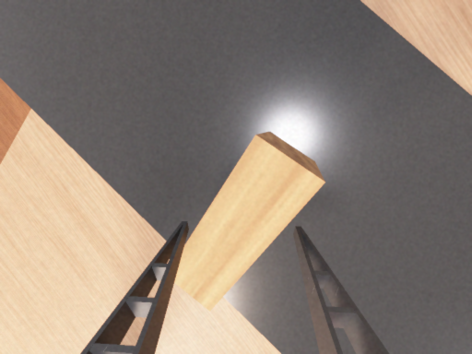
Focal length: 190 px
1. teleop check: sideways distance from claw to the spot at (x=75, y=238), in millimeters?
About 197 mm to the left, I think.
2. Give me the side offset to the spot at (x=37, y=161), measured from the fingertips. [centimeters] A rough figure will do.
Close to 23 cm to the left.
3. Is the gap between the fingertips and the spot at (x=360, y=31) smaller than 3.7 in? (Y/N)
N
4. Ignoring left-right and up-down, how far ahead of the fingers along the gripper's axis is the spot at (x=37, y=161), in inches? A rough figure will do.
4 in ahead.
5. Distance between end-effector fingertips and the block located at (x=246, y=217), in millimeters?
Something like 18 mm.
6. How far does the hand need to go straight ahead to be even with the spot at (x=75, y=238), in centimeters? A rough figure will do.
Still 7 cm.
